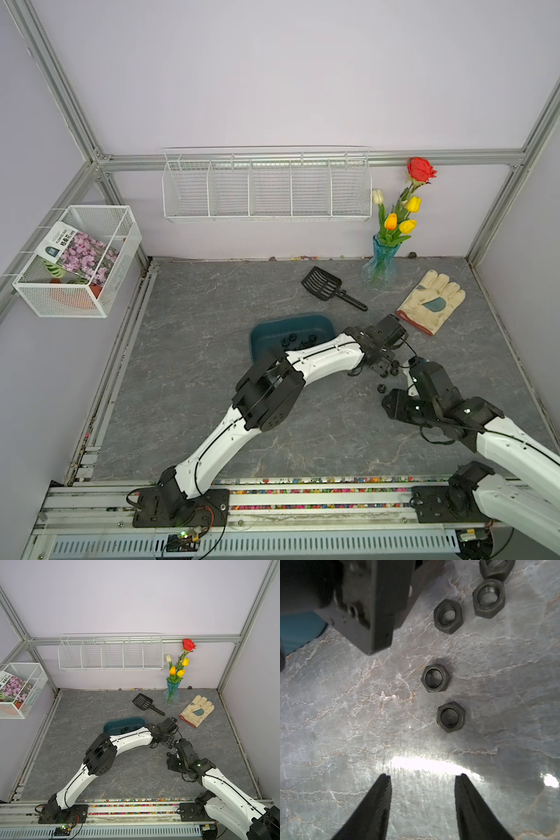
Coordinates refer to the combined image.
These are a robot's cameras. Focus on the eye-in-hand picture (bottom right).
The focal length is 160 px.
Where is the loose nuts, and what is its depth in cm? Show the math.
Location: (451, 716)
Endpoints: (436, 722), (465, 712)
Size in pixels = √((465 - 436)² + (722 - 712)²) = 31 px
Actual size ≈ 2.3 cm
Depth = focal length · actual size / size in pixels = 160 · 2.3 / 31 = 11.9 cm
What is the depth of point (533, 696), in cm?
11.0
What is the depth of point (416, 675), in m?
0.145
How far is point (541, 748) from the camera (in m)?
0.109
